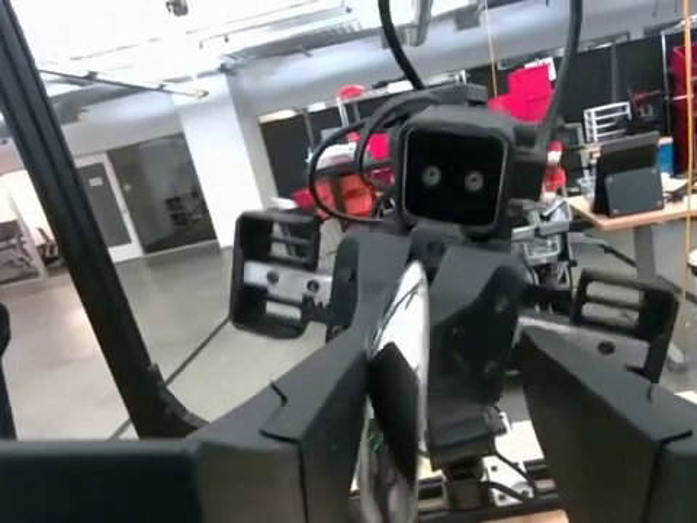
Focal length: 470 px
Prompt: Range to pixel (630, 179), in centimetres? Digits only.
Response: 196.7

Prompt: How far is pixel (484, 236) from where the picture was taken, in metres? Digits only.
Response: 0.207

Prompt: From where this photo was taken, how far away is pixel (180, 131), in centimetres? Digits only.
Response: 535.5

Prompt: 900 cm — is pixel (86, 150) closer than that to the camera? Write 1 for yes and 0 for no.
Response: 1

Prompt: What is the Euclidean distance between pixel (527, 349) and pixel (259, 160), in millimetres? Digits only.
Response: 5476

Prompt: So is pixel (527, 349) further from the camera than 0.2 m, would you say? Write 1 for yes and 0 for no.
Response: 0

